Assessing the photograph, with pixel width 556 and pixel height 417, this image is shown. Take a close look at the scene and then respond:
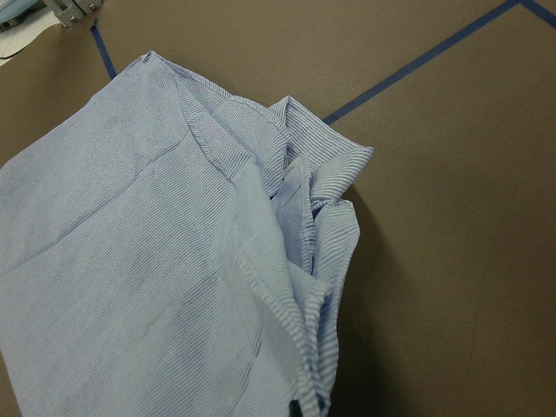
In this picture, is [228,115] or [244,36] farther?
[244,36]

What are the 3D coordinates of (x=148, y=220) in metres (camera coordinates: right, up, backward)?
(-0.130, -0.013, -0.400)

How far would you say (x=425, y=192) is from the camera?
1.105 feet

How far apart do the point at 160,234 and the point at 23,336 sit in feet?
0.547

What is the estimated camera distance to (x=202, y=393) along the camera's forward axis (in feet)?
1.060

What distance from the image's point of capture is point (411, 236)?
327 millimetres

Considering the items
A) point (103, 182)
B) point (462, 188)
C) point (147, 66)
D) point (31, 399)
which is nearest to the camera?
point (462, 188)

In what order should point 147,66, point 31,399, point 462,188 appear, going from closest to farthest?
point 462,188 < point 31,399 < point 147,66

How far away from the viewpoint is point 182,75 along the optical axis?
0.460 meters

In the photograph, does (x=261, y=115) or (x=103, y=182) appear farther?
(x=103, y=182)

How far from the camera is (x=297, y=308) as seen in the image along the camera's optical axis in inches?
8.03

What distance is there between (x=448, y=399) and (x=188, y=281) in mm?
228

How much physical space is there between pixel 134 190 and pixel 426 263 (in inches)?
11.66

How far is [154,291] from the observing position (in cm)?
37.2

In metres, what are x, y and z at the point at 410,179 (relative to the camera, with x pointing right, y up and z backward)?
(0.113, 0.024, -0.345)

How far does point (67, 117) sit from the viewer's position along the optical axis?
50.7 cm

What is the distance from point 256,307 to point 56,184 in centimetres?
31.5

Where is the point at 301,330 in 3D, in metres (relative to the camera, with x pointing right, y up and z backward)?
(0.011, -0.059, -0.192)

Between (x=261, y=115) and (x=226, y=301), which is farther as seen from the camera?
(x=261, y=115)

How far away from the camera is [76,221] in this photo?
1.426ft

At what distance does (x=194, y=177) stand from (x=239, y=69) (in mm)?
142

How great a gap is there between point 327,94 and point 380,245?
0.166 meters

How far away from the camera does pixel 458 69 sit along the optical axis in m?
0.371
